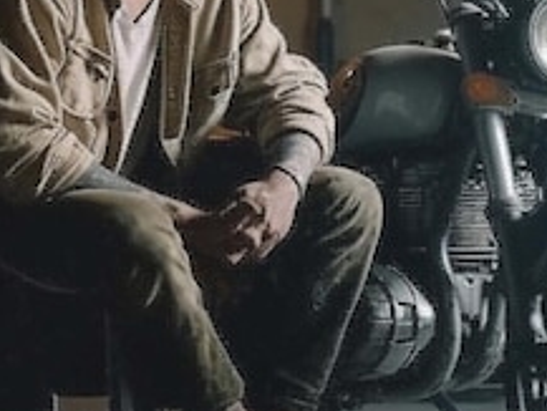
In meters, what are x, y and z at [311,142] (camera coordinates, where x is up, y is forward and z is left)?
(0.10, 2.81, -0.06)

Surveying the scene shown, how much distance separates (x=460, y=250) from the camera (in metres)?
3.35

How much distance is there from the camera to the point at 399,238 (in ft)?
11.0

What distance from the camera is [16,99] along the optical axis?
96.7 inches

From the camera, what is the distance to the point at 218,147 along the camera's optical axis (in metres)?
2.94

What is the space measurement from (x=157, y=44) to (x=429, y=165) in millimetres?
798

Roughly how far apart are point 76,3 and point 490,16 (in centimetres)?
95

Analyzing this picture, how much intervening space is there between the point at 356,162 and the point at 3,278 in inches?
40.3

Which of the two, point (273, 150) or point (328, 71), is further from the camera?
point (328, 71)

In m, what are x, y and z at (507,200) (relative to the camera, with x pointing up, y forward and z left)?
(0.01, 3.12, -0.42)

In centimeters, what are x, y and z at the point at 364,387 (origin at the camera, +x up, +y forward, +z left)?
(-34, 324, -17)

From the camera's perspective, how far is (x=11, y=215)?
8.00ft

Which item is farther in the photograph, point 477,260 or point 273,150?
point 477,260

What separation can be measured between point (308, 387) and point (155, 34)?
632mm

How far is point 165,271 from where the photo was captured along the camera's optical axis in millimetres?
2334

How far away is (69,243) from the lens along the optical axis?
237 cm

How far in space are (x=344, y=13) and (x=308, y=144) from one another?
337 centimetres

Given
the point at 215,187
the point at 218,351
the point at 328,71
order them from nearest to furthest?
the point at 218,351 < the point at 215,187 < the point at 328,71

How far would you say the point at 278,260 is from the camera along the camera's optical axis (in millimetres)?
2842

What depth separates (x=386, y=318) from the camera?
312 centimetres

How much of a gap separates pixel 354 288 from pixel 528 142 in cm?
69

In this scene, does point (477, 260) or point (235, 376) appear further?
point (477, 260)

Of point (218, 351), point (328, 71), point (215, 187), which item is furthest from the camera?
point (328, 71)
